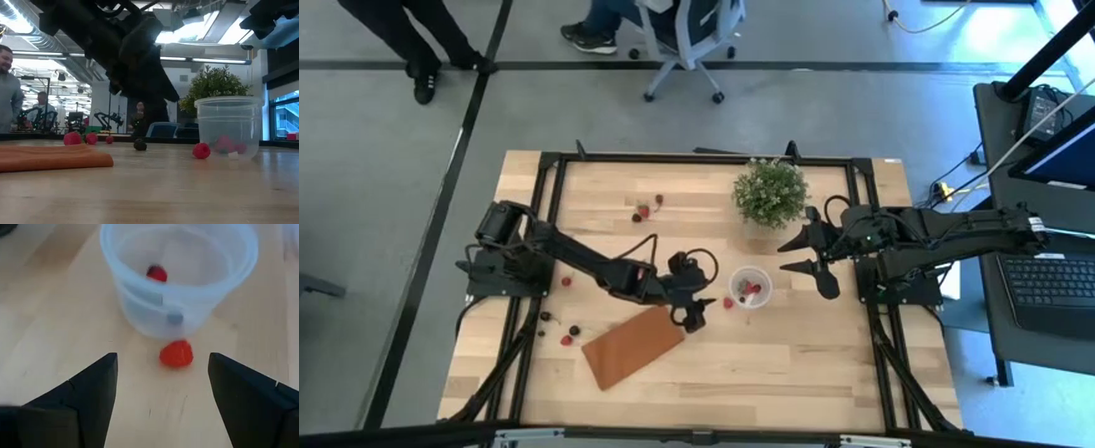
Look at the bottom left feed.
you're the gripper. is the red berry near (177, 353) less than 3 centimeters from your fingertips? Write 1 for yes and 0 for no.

0

